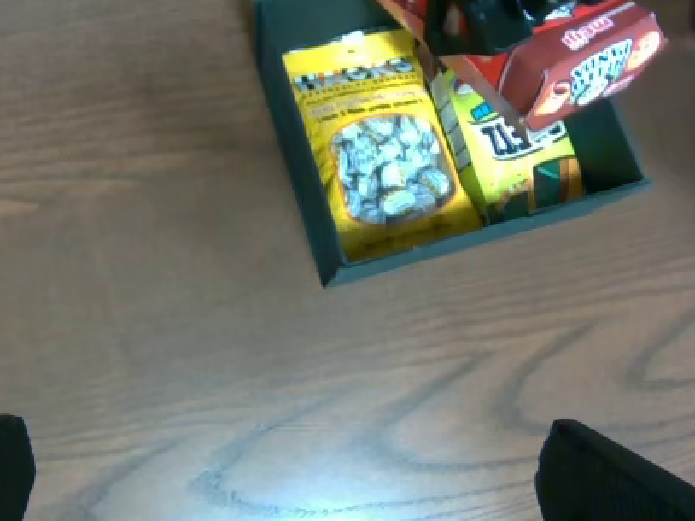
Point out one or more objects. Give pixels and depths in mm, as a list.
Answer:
- container (327,251): 343 mm
- red box (593,48): 261 mm

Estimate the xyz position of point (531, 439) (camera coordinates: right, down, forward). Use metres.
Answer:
(0.124, 0.123, 0.398)

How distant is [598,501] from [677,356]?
0.39 m

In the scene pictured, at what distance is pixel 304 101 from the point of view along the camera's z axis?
1.283 feet

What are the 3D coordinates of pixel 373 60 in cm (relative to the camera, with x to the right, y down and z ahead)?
(1.7, -14.6, 40.8)

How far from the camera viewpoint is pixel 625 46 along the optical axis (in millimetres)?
269

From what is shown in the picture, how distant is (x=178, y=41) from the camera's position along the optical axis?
0.41 metres

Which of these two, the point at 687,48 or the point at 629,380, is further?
the point at 687,48

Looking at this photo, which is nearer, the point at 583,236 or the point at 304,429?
the point at 304,429

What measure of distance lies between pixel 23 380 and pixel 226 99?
24.6cm

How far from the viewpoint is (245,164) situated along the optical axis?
401 mm

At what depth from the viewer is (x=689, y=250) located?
43.8 centimetres

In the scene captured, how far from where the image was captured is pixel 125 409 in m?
0.36

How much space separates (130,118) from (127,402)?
20.5 centimetres

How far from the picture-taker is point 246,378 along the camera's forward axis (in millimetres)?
377

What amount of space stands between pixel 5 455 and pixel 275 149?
0.34 metres

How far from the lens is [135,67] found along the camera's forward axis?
401 millimetres

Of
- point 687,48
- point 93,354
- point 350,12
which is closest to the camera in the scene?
point 93,354
